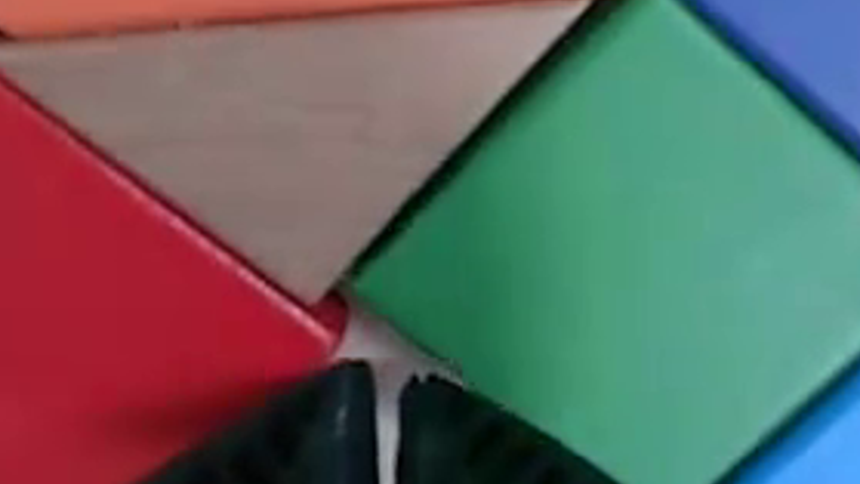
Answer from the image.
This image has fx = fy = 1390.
Would the green square be in the half of this photo touching the neighbouring image if the neighbour went on the left? No
Would it be wrong to say the green square is in the right half of the picture? No
